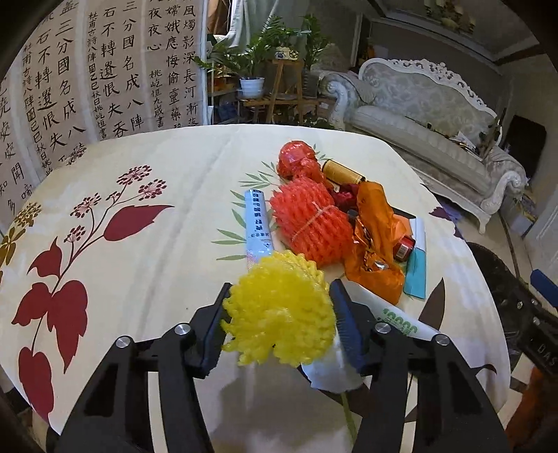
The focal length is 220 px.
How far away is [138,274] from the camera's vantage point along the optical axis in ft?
0.481

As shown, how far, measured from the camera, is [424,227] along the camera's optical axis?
0.201 meters

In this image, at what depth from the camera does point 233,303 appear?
0.091 meters

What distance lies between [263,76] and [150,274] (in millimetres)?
1436

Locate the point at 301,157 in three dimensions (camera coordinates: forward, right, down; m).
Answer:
(0.219, 0.021, -0.082)

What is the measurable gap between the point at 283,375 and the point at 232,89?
5.256 ft

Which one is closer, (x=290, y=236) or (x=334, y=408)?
(x=334, y=408)

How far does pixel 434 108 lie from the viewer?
139.3 centimetres

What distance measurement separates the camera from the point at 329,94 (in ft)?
4.778

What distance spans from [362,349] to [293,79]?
58.47 inches

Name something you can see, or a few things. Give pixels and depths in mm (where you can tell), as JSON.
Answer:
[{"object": "white tube", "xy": [256, 223], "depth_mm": 185}, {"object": "yellow net", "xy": [279, 310]}, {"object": "white wad", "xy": [331, 373], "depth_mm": 88}, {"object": "counter", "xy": [140, 279], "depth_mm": 144}, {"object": "red net", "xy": [310, 223]}]

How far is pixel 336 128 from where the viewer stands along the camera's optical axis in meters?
1.583

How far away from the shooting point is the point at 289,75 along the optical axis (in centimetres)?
110.6

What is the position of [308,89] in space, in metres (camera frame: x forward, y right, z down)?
(1.209, 0.176, -0.986)

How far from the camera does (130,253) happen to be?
0.523ft

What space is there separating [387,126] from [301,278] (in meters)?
1.666

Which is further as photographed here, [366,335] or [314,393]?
[314,393]

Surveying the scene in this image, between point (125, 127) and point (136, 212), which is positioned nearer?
point (136, 212)
